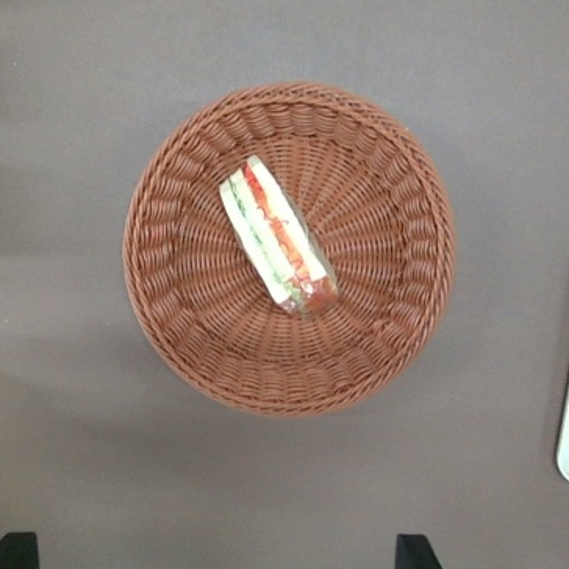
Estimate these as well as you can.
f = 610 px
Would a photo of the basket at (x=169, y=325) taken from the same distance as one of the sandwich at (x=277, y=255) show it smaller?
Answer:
No
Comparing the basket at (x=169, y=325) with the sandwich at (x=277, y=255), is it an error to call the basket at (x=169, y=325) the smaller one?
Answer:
Yes
